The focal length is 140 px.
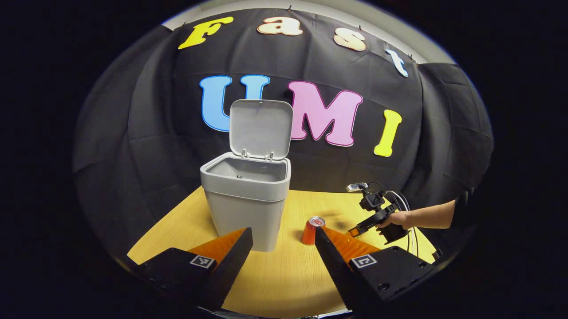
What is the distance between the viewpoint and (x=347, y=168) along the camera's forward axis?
2.303 ft

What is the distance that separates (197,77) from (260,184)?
0.668 m

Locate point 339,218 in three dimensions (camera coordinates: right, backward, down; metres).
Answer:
(0.250, -0.562, 0.278)

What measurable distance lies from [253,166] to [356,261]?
0.435 m

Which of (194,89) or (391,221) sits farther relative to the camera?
(194,89)

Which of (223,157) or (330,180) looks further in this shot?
(330,180)

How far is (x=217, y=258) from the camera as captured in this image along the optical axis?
0.074 m

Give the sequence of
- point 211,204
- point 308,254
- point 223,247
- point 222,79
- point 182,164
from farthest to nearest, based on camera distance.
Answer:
point 182,164 → point 222,79 → point 308,254 → point 211,204 → point 223,247

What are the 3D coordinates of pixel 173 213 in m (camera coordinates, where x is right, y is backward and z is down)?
(-0.456, -0.418, 0.234)

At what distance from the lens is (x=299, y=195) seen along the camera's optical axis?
731mm

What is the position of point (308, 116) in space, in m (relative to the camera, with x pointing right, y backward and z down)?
(0.107, -0.583, -0.237)

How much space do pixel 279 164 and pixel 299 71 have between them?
1.537ft

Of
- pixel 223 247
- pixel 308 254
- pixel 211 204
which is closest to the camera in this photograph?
pixel 223 247

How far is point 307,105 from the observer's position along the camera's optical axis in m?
0.560

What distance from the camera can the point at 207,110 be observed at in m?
0.540

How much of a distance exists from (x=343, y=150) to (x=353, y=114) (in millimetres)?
208

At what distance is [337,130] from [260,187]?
0.515 metres

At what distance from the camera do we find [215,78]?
47.1 cm

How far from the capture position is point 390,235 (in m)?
0.279

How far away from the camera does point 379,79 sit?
0.475 metres

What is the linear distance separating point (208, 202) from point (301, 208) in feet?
1.474

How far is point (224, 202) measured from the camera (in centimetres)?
27.1
